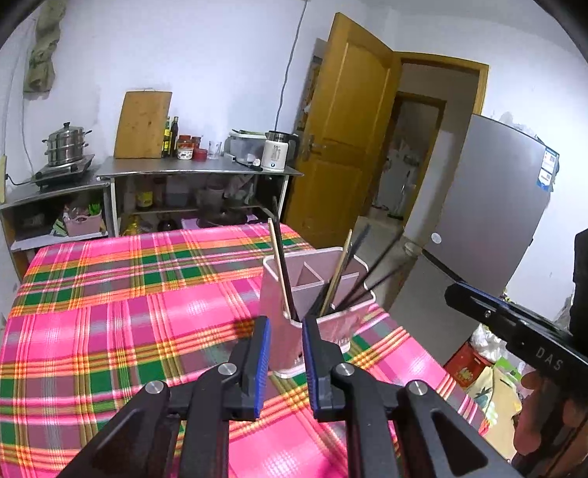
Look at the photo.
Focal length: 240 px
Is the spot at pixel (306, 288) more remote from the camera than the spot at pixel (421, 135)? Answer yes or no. No.
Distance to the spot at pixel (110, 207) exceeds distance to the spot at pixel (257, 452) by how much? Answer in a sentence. In this image, the spot at pixel (110, 207) is behind the spot at pixel (257, 452) by roughly 2.4 ft.
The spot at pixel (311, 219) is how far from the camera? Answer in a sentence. In this image, the depth of the spot at pixel (311, 219) is roughly 6.1 ft.
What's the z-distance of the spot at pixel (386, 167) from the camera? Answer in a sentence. In camera coordinates, the spot at pixel (386, 167) has a depth of 11.5 ft.
